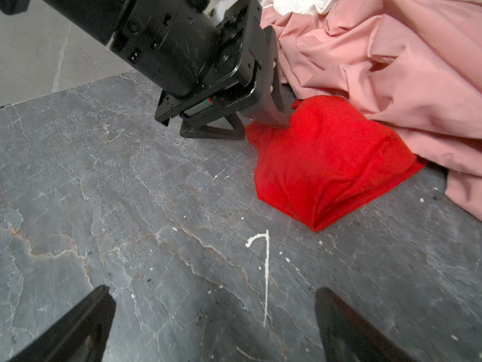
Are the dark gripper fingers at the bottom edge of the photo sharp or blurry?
Blurry
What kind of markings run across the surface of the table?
Irregular, crack-like veins
Estimate how much forward motion is left before the fingertips draw level with the thin white strip at (x=266, y=271).
5.8 cm.
Need the left-right offset of the thin white strip at (x=266, y=271) wrt the fingertips.
Right: 4.6 cm.
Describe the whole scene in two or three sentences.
A black robot arm with a gripper reaches in from the upper left toward a bright red cloth on a dark grey, stone-like surface. Rumpled pink fabric lies behind the cloth at the upper right, with a bit of white material at the top. Two dark, out-of-focus gripper fingers show at the bottom edge.
